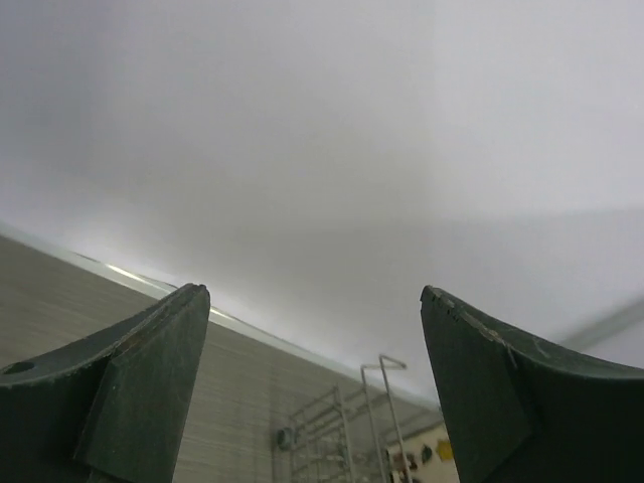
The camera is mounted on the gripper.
The surface at (474,257) or the surface at (186,135), which one's closer? the surface at (186,135)
Not the pixel distance, the real one: how far is the surface at (275,215) from the surface at (466,345)? around 54.6 centimeters
What's the depth of the surface at (160,110) in this frame? around 50.8 centimeters
I want to know how far the surface at (476,455) is from the camera. around 9.9 centimeters
